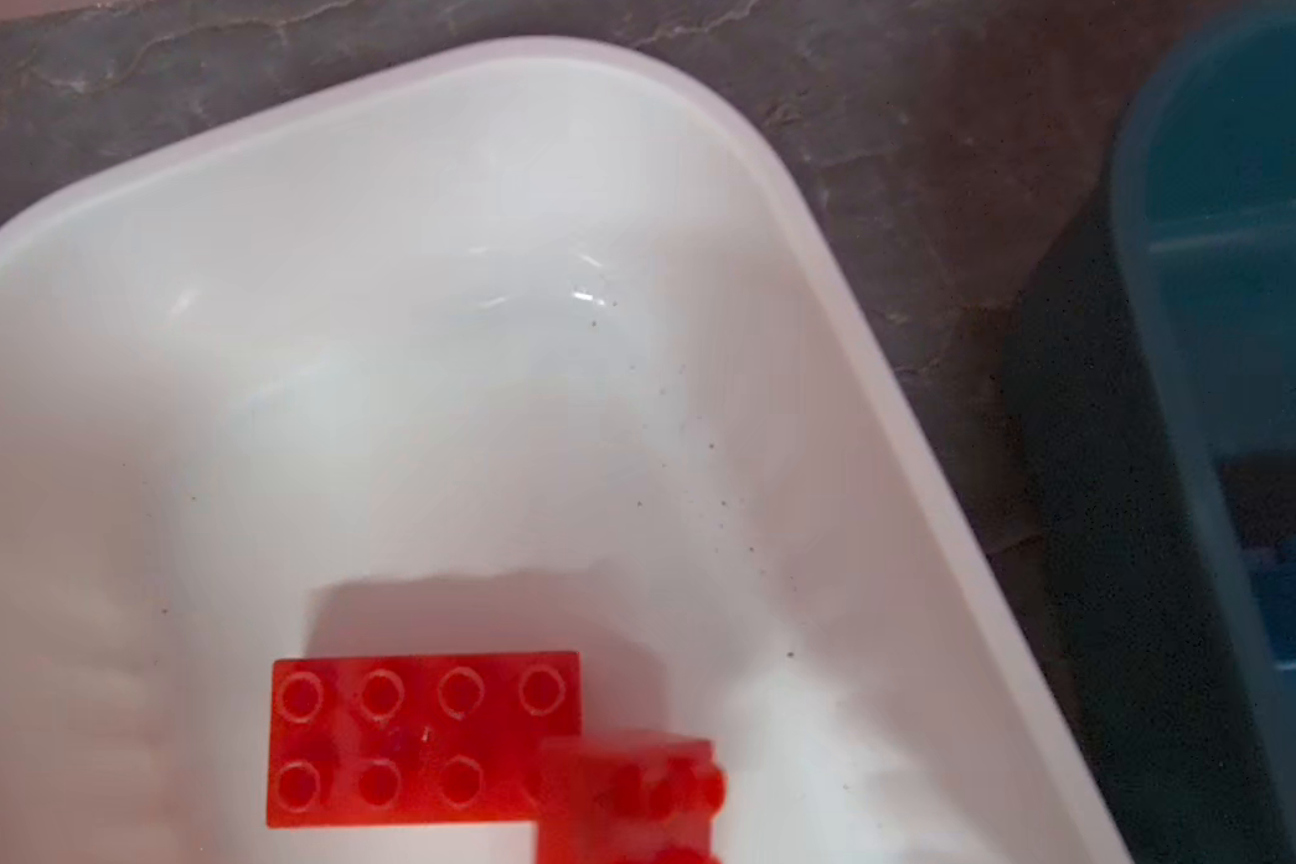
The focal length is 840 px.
**To get the oblong brick at [421, 740] more centred, should the arm rotate the camera a bit left?**
yes

**Which half of the picture (right or left) would you mask so that the part of the dark teal tub at [1183, 205] stays visible?**
left

